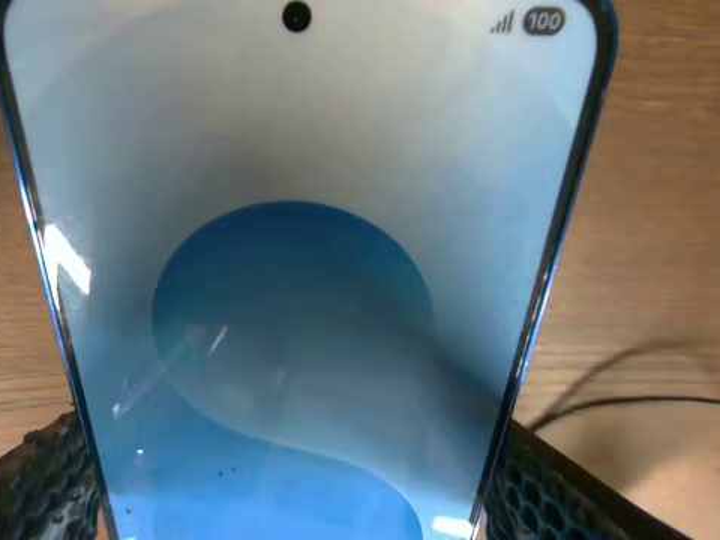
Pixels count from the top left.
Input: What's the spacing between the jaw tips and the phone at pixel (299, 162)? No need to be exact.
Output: roughly 6 cm
